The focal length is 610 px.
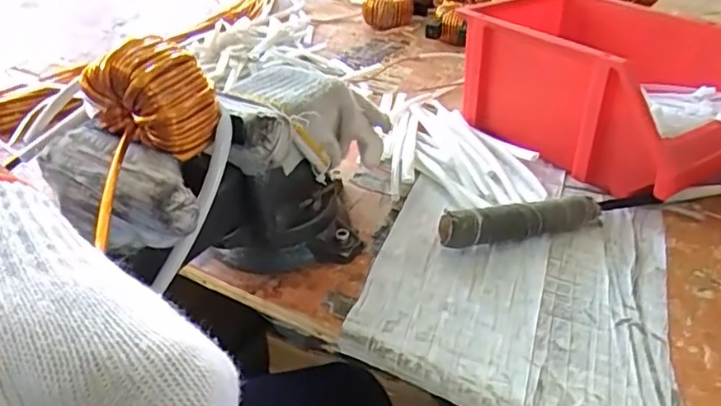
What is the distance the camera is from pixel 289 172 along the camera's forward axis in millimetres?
459

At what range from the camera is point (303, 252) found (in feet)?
1.521

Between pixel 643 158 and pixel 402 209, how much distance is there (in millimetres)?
194

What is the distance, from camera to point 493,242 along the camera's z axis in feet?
1.540

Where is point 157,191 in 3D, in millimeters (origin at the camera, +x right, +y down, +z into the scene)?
(-106, -6, 321)

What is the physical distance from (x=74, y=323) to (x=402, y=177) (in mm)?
409

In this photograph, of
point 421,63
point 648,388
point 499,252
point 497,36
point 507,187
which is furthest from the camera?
point 421,63

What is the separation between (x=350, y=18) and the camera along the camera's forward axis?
976mm

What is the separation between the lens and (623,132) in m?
0.511

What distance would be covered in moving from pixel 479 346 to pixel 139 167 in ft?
0.753

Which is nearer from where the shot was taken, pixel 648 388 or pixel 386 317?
pixel 648 388

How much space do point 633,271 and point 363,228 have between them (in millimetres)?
206

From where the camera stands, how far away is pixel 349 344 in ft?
1.311

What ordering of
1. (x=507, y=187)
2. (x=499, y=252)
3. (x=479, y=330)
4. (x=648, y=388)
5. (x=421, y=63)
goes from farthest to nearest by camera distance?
(x=421, y=63) → (x=507, y=187) → (x=499, y=252) → (x=479, y=330) → (x=648, y=388)

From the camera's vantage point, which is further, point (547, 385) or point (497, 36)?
point (497, 36)

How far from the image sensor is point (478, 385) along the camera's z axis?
360 mm

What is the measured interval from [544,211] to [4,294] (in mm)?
396

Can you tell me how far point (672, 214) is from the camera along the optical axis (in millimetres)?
497

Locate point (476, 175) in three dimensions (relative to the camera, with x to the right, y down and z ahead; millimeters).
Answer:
(104, -25, 545)

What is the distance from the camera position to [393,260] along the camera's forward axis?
1.525 feet

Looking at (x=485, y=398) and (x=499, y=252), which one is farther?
(x=499, y=252)

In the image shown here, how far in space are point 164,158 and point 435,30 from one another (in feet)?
2.066

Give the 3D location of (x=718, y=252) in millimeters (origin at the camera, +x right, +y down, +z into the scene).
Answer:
(268, 37, 454)
